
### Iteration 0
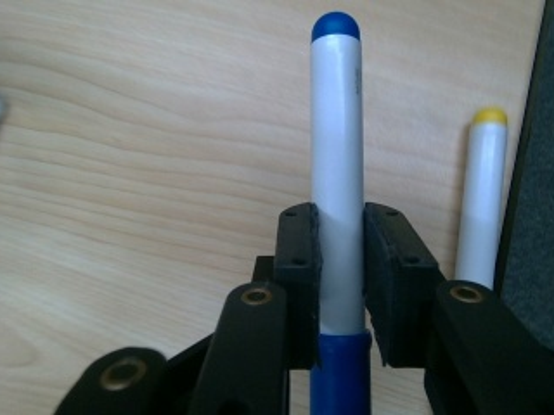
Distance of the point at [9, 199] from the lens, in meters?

0.187

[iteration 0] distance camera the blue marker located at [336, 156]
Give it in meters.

0.099

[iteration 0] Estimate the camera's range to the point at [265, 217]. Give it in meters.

0.170


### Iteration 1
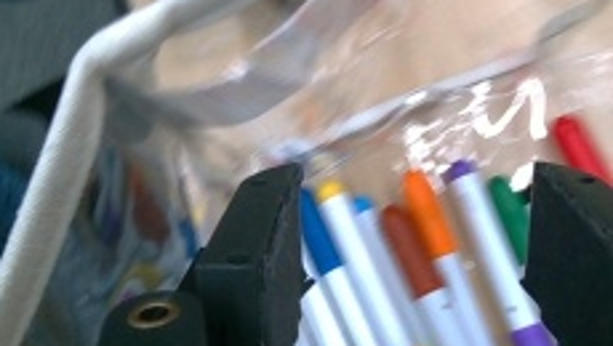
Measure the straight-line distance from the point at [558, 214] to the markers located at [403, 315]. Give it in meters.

0.196

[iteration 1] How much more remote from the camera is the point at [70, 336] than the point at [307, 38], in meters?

0.143

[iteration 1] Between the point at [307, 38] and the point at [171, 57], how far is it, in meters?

0.196

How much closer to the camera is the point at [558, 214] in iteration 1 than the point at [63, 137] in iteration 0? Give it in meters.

0.101

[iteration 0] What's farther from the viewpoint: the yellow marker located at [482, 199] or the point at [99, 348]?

point at [99, 348]

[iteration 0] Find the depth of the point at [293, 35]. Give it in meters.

0.186

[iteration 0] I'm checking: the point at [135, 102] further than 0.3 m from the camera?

No.

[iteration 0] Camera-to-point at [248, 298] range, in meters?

0.071

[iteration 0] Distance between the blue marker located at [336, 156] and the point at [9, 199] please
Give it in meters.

0.167

